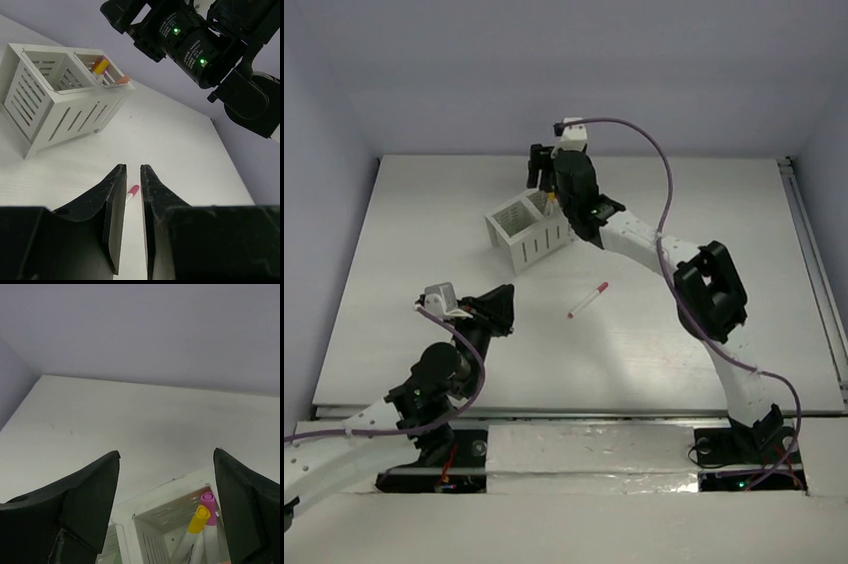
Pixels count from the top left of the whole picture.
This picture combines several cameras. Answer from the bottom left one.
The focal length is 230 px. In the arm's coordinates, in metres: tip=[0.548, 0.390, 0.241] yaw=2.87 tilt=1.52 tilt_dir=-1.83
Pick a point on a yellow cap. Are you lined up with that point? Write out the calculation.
Yellow cap: pixel (199, 518)
Going straight down, the gripper lands at: (187, 495)
Gap right in the image ≈ 0.010 m
Gap up in the image ≈ -0.021 m
Image right, in the arm's axes = (cos(yaw), sin(yaw)) = (cos(2.87), sin(2.87)) = (-0.963, 0.268)
Image up, in the arm's axes = (-sin(yaw), cos(yaw)) = (-0.268, -0.963)
Move = gap right × image right + gap up × image up = 0.010 × (-0.963, 0.268) + (-0.021) × (-0.268, -0.963) = (-0.004, 0.023) m
New position = tip + move = (0.548, 0.390) + (-0.004, 0.023) = (0.544, 0.413) m
Distance to move = √((-0.004)² + 0.023²) = 0.023 m
Lined up (within 0.02 m)? 0.023 ≥ 0.02, so no
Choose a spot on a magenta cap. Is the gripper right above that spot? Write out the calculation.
Magenta cap: pixel (207, 500)
Going straight down, the gripper lands at: (187, 495)
Gap right in the image ≈ 0.019 m
Gap up in the image ≈ -0.007 m
Image right, in the arm's axes = (cos(yaw), sin(yaw)) = (cos(2.87), sin(2.87)) = (-0.963, 0.268)
Image up, in the arm's axes = (-sin(yaw), cos(yaw)) = (-0.268, -0.963)
Move = gap right × image right + gap up × image up = 0.019 × (-0.963, 0.268) + (-0.007) × (-0.268, -0.963) = (-0.016, 0.012) m
New position = tip + move = (0.548, 0.390) + (-0.016, 0.012) = (0.532, 0.402) m
Distance to move = √((-0.016)² + 0.012²) = 0.02000 m
Lined up (within 0.02 m)? 0.02000 ≥ 0.02, so no
